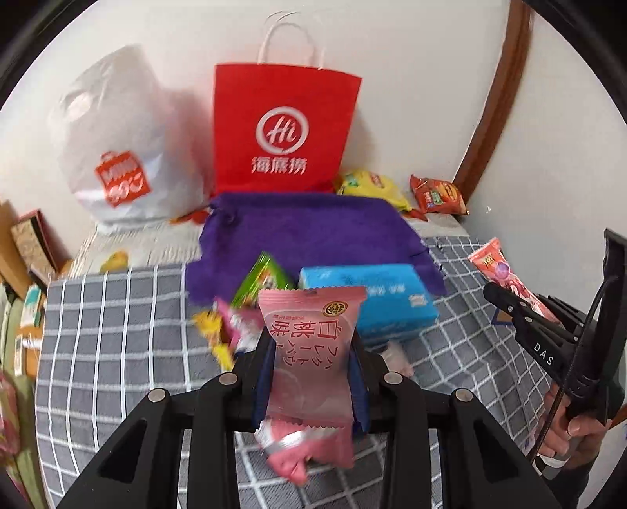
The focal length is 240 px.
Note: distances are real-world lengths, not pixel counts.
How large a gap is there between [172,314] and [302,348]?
0.741ft

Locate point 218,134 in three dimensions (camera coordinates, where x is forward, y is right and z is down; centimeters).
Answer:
(32.3, -14.7, -22.2)

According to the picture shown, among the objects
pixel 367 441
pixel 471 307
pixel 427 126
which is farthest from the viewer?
pixel 427 126

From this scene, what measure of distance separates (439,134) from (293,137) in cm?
42.8

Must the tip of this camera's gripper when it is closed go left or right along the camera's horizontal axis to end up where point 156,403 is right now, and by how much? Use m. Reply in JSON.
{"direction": "left", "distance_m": 0.048}

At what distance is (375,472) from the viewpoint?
17.1 cm

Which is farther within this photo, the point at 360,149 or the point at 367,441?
the point at 360,149

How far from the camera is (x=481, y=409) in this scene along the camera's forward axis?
51mm

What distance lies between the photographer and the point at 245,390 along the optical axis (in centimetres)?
7.0

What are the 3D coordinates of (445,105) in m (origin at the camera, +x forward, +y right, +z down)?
(0.431, 0.349, -0.428)

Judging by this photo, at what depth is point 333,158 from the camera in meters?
0.397

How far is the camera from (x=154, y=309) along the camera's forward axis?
0.846 ft

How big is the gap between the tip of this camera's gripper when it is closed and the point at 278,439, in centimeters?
10.2

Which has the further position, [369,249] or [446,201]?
[446,201]

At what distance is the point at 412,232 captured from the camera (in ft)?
1.318

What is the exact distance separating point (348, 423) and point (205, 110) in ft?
1.664

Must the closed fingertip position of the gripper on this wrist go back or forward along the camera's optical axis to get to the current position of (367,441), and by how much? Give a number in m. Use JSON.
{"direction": "forward", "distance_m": 0.059}

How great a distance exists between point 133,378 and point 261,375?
0.229m

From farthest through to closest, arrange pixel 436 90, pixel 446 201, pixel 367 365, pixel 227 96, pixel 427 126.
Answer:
1. pixel 446 201
2. pixel 427 126
3. pixel 436 90
4. pixel 227 96
5. pixel 367 365

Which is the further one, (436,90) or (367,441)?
(436,90)

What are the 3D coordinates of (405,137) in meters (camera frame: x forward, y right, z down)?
(0.500, 0.240, -0.338)

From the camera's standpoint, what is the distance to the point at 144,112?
0.714ft

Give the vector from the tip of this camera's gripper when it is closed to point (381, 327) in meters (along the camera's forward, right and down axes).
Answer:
(0.111, 0.076, 0.023)

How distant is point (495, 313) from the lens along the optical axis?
34.2cm

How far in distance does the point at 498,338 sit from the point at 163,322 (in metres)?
0.502

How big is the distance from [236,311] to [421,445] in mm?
186

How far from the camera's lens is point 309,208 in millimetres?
448
